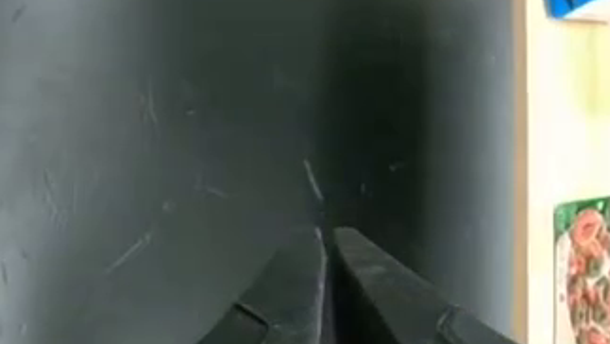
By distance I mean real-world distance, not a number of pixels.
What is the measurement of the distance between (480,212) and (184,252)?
0.730ft

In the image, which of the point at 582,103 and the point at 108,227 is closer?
the point at 582,103

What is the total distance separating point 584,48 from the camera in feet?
1.076

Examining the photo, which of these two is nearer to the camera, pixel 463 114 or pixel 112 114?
pixel 112 114

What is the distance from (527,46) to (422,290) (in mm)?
265

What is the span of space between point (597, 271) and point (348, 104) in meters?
0.213

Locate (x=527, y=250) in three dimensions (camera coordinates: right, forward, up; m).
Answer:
(0.105, 0.294, -0.037)

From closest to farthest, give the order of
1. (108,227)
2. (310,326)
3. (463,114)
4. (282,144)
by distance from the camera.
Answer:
(310,326) < (108,227) < (282,144) < (463,114)

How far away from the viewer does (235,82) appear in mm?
410

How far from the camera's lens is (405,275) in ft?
0.281

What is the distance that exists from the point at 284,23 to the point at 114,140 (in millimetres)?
145

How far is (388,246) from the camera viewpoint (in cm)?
43.0

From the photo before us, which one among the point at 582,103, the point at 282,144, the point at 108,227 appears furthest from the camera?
the point at 282,144

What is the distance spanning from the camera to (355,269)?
3.46 inches

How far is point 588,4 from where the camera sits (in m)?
0.308

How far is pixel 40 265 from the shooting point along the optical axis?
1.144ft

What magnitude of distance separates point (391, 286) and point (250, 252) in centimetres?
31.8

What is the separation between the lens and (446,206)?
17.84 inches

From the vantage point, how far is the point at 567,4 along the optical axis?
317 mm

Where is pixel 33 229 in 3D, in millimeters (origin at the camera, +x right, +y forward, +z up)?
(-158, 350, -33)

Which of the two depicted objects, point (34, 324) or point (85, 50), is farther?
point (85, 50)

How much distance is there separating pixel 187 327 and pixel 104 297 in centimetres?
5.3

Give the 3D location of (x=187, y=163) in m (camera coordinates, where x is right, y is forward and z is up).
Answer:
(-0.075, 0.390, 0.006)
